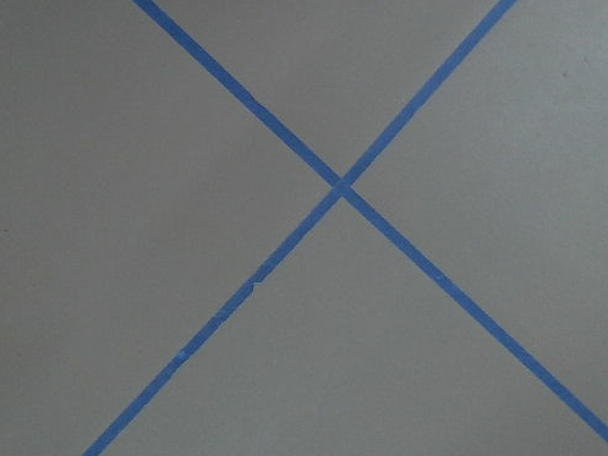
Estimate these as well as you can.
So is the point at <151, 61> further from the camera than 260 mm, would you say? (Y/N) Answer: Y.
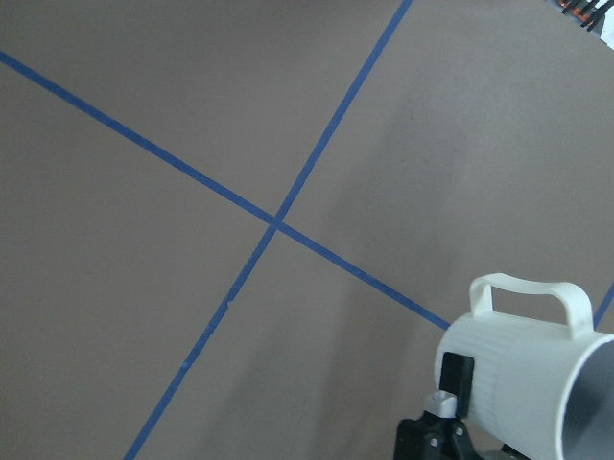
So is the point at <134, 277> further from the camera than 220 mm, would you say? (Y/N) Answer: Y.
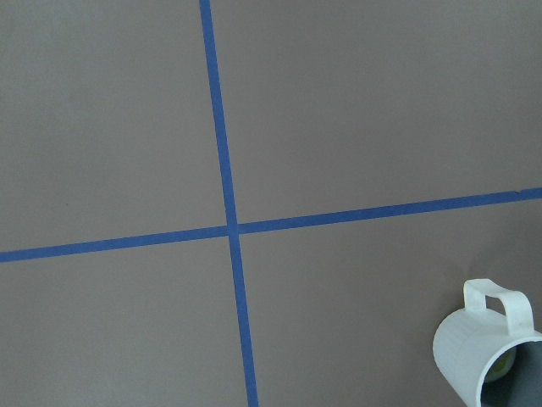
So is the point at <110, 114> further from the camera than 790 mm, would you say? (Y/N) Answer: N.
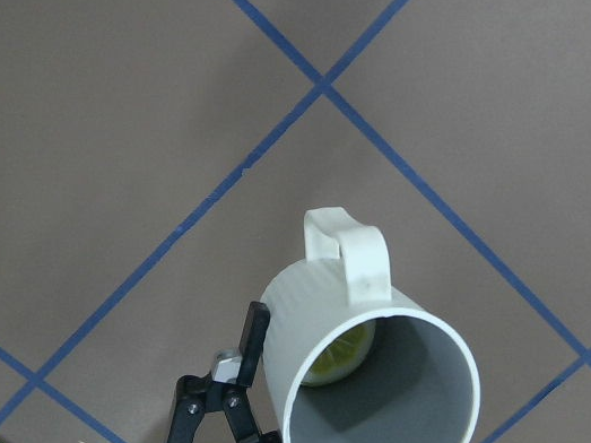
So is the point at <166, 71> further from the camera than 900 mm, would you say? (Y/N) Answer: N.
